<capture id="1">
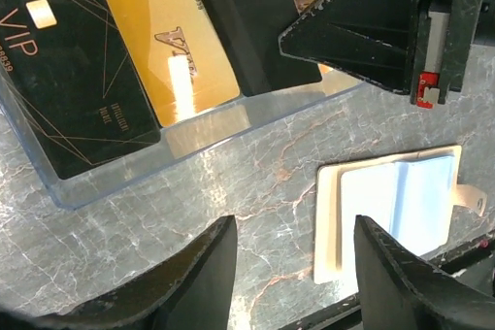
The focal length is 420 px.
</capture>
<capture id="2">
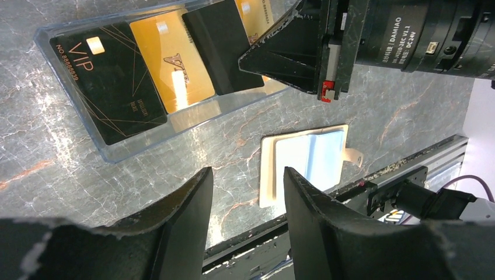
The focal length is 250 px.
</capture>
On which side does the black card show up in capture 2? left
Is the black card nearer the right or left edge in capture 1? left
